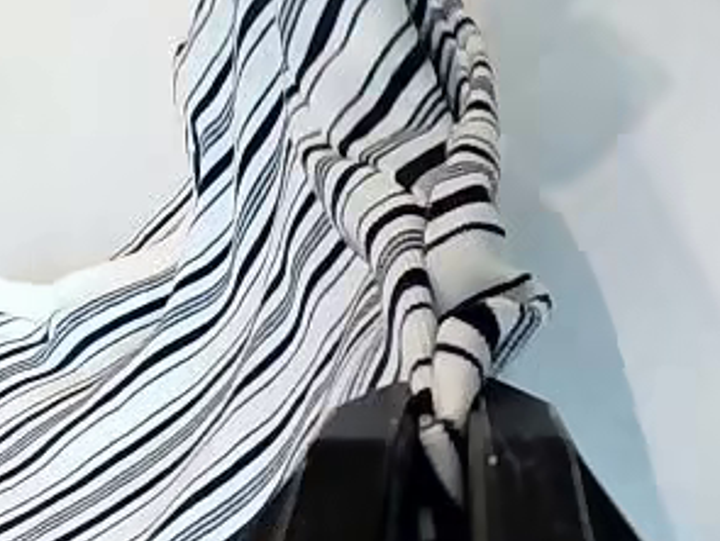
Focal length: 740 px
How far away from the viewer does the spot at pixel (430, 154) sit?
~0.144 meters

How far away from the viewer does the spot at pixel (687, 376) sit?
~0.151 meters

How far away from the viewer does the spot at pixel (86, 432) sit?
~0.238 meters

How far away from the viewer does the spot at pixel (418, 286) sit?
~0.101 meters

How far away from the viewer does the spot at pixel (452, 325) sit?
~0.089 meters

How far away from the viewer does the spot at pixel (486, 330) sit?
~0.089 meters

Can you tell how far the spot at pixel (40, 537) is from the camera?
~0.220 meters

